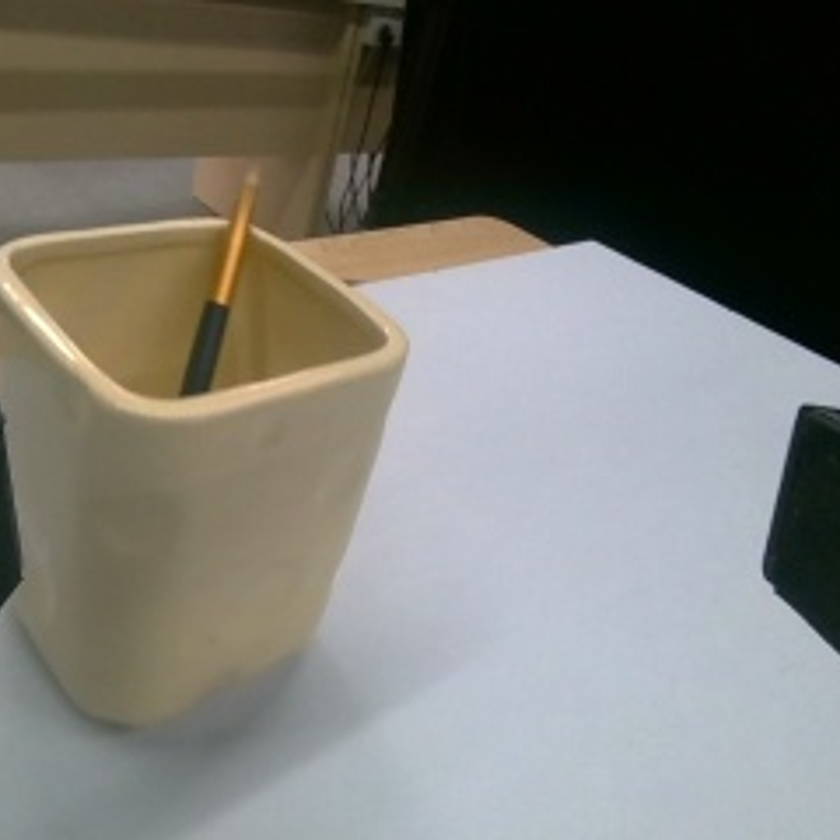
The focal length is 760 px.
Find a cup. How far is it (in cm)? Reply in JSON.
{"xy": [190, 509], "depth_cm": 15.7}
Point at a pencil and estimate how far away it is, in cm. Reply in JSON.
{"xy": [218, 288], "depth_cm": 21.4}
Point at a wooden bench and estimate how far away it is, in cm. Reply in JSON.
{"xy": [43, 106], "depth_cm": 148.7}
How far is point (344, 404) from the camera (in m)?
0.17
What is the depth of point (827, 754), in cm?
24.9
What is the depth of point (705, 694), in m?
0.26
